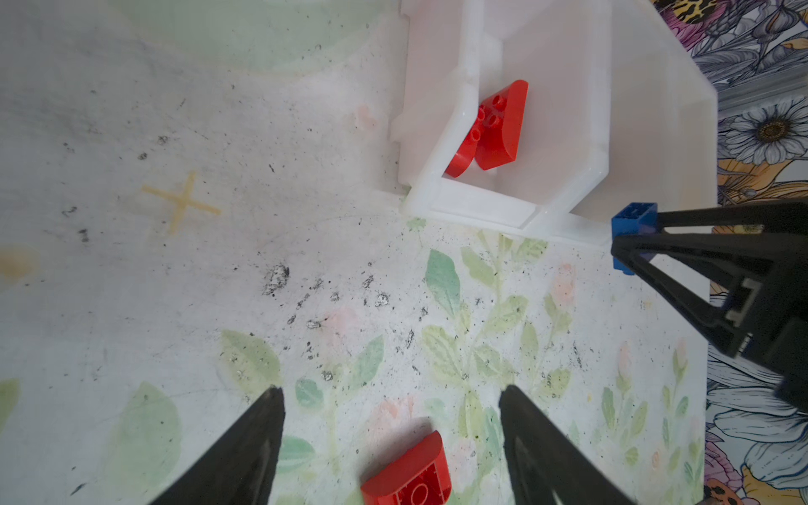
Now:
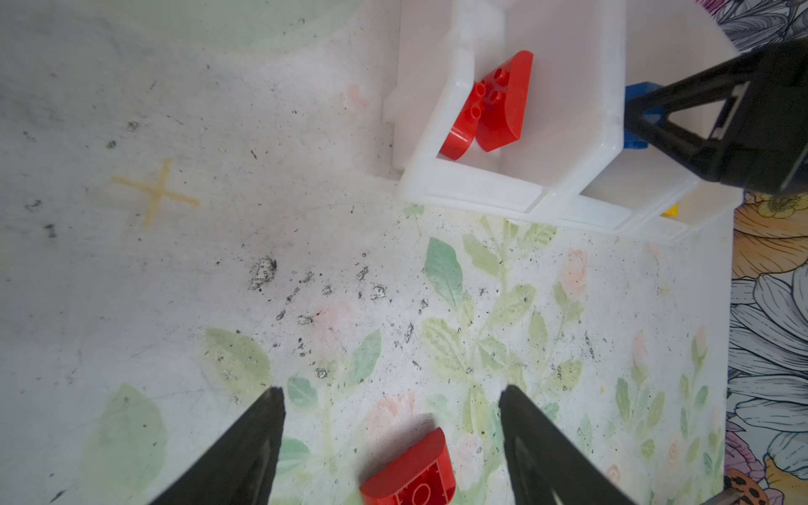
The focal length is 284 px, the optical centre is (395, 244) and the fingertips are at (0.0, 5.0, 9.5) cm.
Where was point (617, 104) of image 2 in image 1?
[603, 132]
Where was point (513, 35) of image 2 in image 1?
[510, 63]
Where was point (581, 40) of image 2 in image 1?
[572, 73]
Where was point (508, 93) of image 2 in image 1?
[505, 118]
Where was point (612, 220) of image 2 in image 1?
[599, 237]
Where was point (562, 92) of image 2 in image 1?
[554, 119]
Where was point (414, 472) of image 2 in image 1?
[412, 472]
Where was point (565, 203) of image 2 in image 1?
[556, 220]
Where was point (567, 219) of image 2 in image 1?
[557, 235]
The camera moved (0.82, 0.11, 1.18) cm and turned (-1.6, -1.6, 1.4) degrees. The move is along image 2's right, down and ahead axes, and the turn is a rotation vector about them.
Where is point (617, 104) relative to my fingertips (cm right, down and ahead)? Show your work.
Match in image 1: (603, 132)
Lens distortion: small, but non-square pixels can throw off triangulation
Depth ≈ 17.1 cm
Right of the camera ≈ 13.4 cm
Down from the camera ≈ -8.0 cm
Offset = (right, down, depth) - fingertips = (13.4, -8.0, 17.1) - (0.0, 5.0, 9.5) = (13.4, -13.0, 7.6) cm
Would the fingertips close on that exact spot? no
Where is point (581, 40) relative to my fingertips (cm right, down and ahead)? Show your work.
Match in image 1: (572, 73)
Lens distortion: small
Without the rotation = (572, 73) rotated by (1.6, 1.6, -1.4) degrees = (582, 54)
Shift in y = 54 - 40 = 14 px
Pixels from centre = 54 - 244 = -190 px
Depth = (focal length × move down - pixels from centre × move ahead) / shift = (284 × 0.11 - (-190) × 1.18) / 14 = (31.24 - (-224.2)) / 14 = 255.44 / 14 = 18.2 cm
Right of the camera ≈ 12.0 cm
Down from the camera ≈ -12.3 cm
Offset = (right, down, depth) - fingertips = (12.0, -12.3, 18.2) - (0.0, 5.0, 9.5) = (12.0, -17.3, 8.7) cm
Would the fingertips close on that exact spot? no
